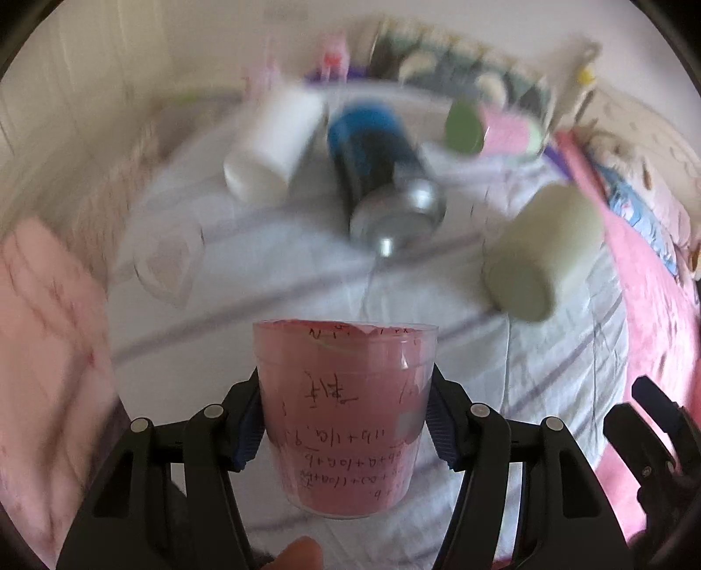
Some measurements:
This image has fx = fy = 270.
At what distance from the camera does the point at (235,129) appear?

roughly 24.9 cm

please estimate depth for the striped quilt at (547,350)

roughly 15.7 cm

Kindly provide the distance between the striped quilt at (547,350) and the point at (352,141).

roughly 20.8 cm

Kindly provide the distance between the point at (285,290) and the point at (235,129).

roughly 21.9 cm

